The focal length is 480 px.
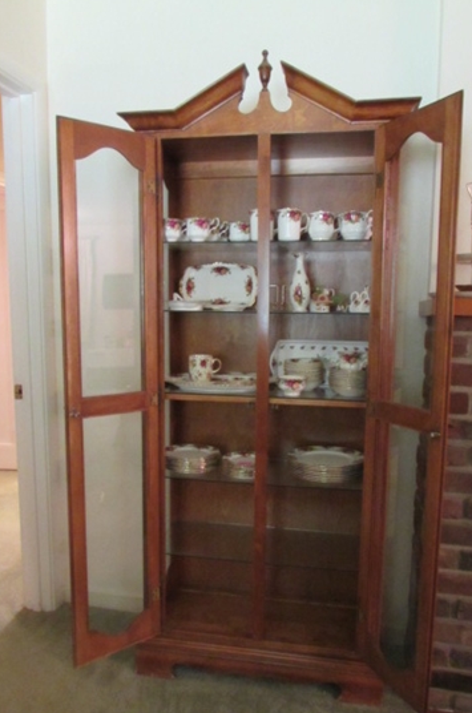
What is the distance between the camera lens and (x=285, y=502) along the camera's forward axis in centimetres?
188

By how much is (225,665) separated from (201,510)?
553mm

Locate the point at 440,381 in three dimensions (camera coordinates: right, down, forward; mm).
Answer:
(563, 68, 1311)

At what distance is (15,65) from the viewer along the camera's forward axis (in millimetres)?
1823

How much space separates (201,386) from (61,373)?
72 centimetres

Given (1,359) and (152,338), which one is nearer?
(152,338)

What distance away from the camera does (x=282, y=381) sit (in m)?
1.68

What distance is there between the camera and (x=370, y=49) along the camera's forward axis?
1759mm

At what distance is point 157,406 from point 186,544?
2.01 feet

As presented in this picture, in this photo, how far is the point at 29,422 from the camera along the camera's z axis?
6.73ft

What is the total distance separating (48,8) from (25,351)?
137 centimetres

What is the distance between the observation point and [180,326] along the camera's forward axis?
6.35ft

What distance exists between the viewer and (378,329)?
60.1 inches

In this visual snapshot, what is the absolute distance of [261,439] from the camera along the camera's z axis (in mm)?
1621

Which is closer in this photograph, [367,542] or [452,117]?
[452,117]

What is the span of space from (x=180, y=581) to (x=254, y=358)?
3.16 ft

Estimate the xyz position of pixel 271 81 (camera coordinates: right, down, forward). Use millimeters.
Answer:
(136, -1029, 1842)

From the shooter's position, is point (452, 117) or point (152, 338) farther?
point (152, 338)

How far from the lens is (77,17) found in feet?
6.46

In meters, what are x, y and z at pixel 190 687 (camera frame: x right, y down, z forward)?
(-0.16, 1.17, 1.68)

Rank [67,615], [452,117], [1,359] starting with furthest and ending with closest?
1. [1,359]
2. [67,615]
3. [452,117]

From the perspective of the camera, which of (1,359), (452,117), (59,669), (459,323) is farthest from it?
(1,359)

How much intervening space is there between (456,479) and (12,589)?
6.73 feet
